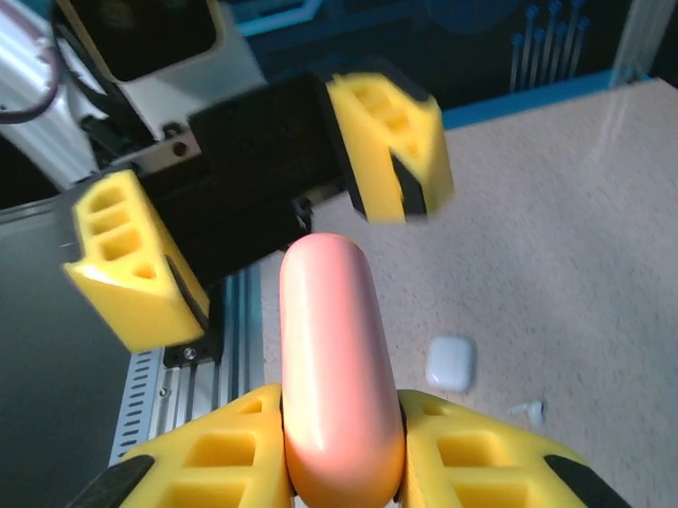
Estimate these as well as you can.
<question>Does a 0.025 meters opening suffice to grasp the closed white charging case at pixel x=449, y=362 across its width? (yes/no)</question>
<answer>No</answer>
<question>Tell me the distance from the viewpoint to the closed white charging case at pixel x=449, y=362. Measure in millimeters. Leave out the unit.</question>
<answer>428</answer>
